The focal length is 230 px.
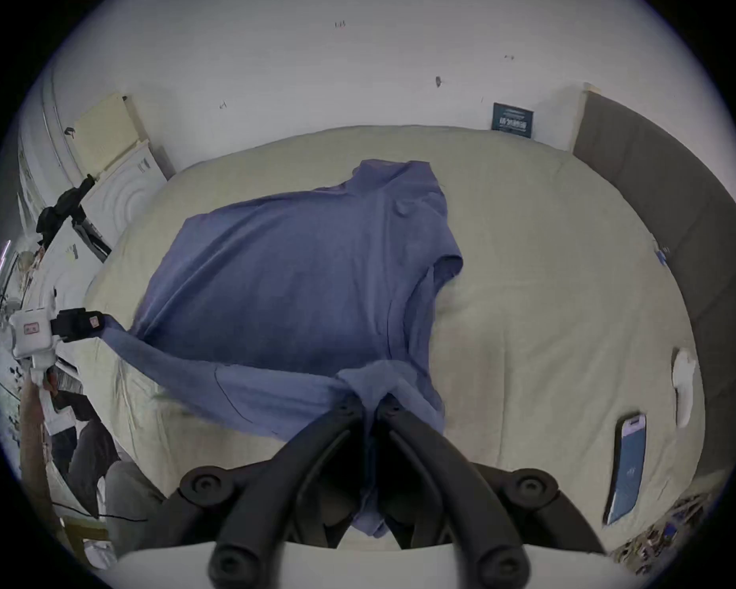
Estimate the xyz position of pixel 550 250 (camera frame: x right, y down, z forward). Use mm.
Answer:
(285, -70, 273)

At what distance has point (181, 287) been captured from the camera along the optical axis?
31.1cm

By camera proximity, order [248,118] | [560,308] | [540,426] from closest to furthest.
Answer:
[540,426]
[560,308]
[248,118]

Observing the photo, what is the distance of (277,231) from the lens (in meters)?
0.363

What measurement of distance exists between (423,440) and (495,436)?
0.567ft

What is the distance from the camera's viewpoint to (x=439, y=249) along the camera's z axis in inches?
10.45

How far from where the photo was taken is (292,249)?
0.335 m

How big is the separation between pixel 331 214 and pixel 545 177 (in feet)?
1.709

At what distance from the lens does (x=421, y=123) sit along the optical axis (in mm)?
722

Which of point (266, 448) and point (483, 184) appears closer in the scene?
point (266, 448)

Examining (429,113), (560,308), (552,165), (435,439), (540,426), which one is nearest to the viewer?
(435,439)

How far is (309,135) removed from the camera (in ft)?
2.487

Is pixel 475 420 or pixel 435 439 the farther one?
pixel 475 420

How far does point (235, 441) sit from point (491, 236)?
441 millimetres

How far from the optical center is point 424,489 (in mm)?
48

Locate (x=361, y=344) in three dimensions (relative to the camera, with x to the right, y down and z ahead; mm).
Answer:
(-7, 54, 239)

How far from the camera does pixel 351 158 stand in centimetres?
52.3

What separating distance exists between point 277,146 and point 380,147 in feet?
1.549

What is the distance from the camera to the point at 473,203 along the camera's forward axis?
0.354 meters

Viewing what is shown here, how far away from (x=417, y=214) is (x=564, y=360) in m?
0.282

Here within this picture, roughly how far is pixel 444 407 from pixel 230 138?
4.512 feet

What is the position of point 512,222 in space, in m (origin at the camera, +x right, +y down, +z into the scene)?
(0.240, -0.120, 0.315)

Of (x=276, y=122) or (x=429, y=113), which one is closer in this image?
(x=429, y=113)
